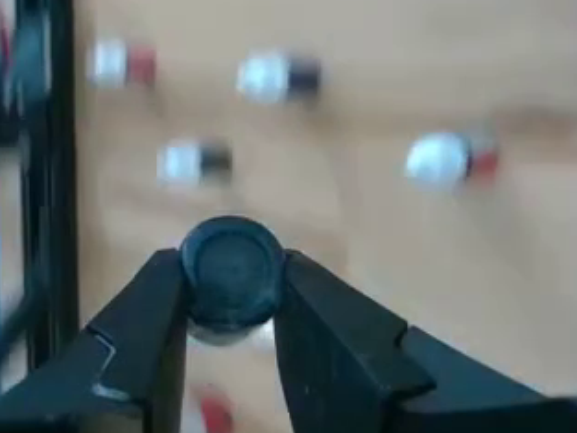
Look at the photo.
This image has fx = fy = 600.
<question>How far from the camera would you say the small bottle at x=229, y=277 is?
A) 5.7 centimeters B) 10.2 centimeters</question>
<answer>B</answer>
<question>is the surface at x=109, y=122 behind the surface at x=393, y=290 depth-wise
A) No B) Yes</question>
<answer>B</answer>
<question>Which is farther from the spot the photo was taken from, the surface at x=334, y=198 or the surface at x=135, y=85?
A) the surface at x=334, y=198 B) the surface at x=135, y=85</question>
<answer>B</answer>
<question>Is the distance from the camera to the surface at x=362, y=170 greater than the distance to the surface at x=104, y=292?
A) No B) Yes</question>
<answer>A</answer>
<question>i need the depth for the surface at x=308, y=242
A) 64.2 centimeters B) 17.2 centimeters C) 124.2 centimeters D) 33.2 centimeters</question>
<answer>D</answer>
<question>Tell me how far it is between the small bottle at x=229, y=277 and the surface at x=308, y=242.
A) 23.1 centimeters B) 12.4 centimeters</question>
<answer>A</answer>
